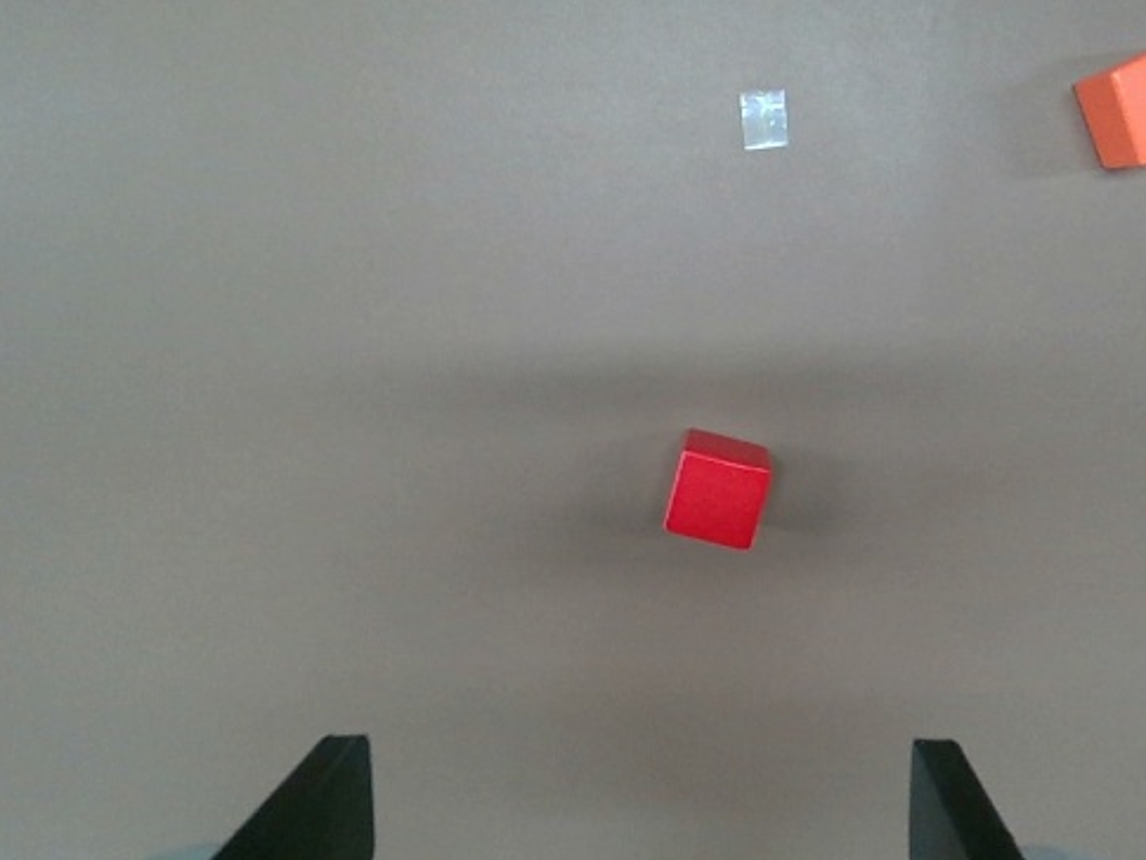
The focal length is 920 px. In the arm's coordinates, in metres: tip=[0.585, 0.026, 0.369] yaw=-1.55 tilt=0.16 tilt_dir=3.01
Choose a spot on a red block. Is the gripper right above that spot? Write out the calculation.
Red block: pixel (724, 473)
Going straight down, the gripper lands at: (699, 360)
Error right in the picture ≈ 0.013 m
Error up in the picture ≈ -0.053 m
Picture right, in the arm's axes = (cos(yaw), sin(yaw)) = (cos(-1.55), sin(-1.55)) = (0.021, -1.000)
Picture up, in the arm's axes = (-sin(yaw), cos(yaw)) = (1.000, 0.021)
Move = error right × picture right + error up × picture up = 0.013 × (0.021, -1.000) + (-0.053) × (1.000, 0.021) = (-0.053, -0.014) m
Goal = tip + move = (0.585, 0.026) + (-0.053, -0.014) = (0.532, 0.012) m
Distance to move = √((-0.053)² + (-0.014)²) = 0.055 m
Lined up (within 0.02 m)? 0.055 ≥ 0.02, so no
